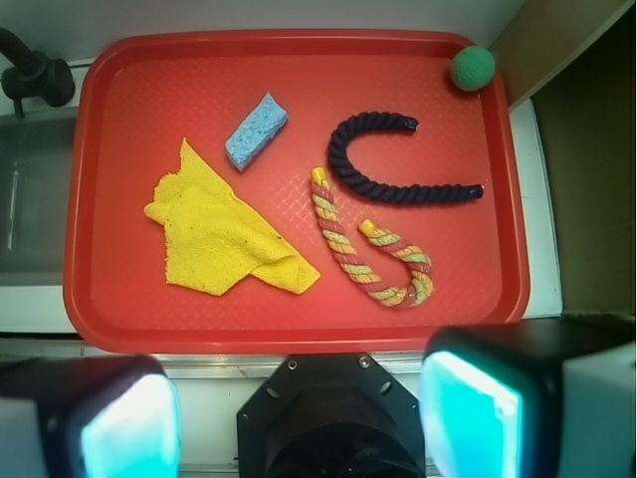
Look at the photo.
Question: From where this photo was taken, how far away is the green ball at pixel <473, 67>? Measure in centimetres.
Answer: Somewhere near 28.0 cm.

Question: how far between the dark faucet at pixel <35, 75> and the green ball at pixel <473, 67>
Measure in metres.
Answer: Looks like 0.396 m.

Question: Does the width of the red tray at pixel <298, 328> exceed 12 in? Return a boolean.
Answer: True

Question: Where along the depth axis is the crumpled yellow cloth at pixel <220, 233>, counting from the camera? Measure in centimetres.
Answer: I'd say 27.0 cm.

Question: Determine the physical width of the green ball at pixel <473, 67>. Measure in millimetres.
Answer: roughly 40 mm

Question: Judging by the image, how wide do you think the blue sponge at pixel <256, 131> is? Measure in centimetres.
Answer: I'd estimate 3.0 cm.

